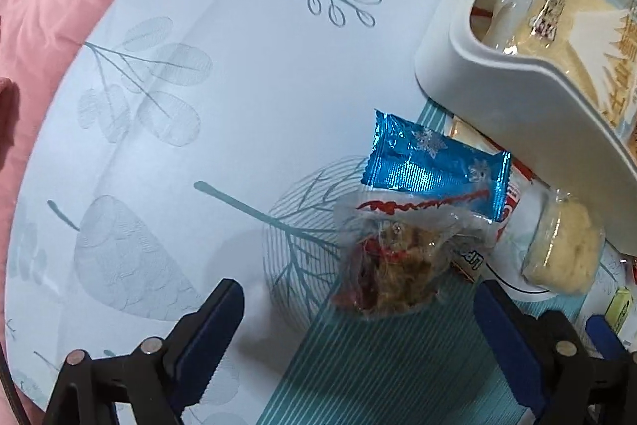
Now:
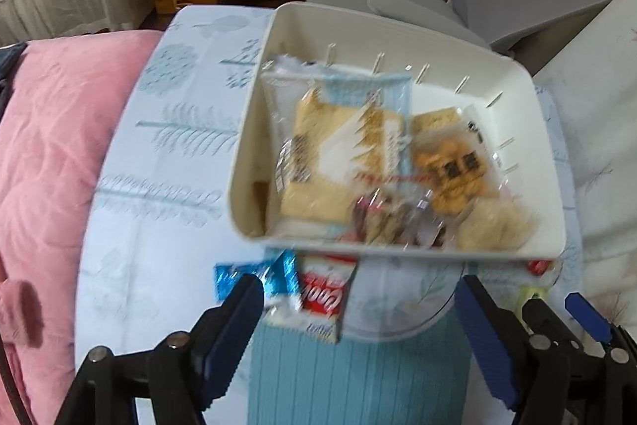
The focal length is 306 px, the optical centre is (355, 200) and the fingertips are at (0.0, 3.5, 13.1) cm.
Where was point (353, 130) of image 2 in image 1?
[612, 24]
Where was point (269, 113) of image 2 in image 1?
out of view
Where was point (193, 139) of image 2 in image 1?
out of view
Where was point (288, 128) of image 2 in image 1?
out of view
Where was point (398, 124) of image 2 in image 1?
out of view
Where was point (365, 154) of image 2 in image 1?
[617, 59]
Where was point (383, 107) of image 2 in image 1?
out of view
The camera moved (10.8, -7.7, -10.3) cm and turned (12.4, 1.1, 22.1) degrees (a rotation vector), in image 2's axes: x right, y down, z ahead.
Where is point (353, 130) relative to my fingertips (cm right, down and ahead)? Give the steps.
In image 1: (612, 24)
Lens distortion: too large to triangulate
Depth: about 25.1 cm
Right of the camera = (x - centre x) * depth / focal length = (353 - 355) * 25.1 / 306 = -0.2 cm
Down from the camera = (y - centre y) * depth / focal length = (130 - 200) * 25.1 / 306 = -5.7 cm
From the fingertips = (right, down, depth) - fingertips = (-0.2, -5.7, 25.1) - (0.0, 3.5, 13.1) = (-0.2, -9.2, 12.0) cm
Would the fingertips close on that exact spot? no
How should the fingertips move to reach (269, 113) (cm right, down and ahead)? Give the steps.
In image 1: out of view, so can't triangulate
Depth: about 25.8 cm
Right of the camera: about -7.7 cm
Down from the camera: about -7.7 cm
From the fingertips = (right, down, depth) - fingertips = (-7.7, -7.7, 25.8) - (0.0, 3.5, 13.1) = (-7.7, -11.2, 12.7) cm
Would the fingertips close on that exact spot? no
